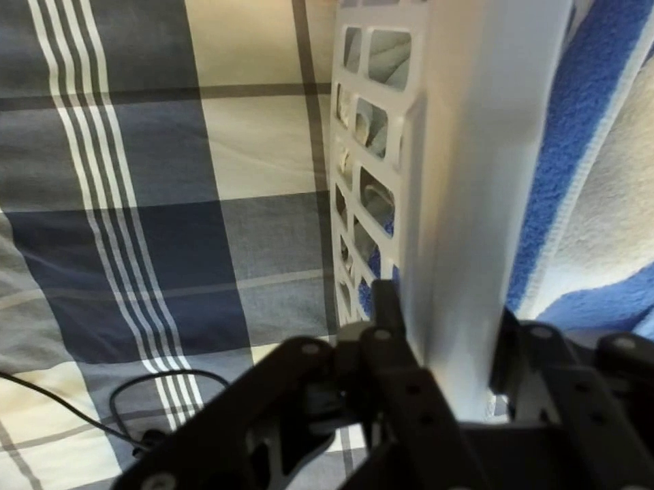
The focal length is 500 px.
the spot at 181,356 depth (centimetres): 46
foreground pick, the spot at 135,206 vs the spot at 109,459: spot at 135,206
depth to the spot at 307,269 (centimetres): 43
the spot at 176,162 depth value (centimetres): 38
depth reading for the spot at 524,442 (centimetres): 9
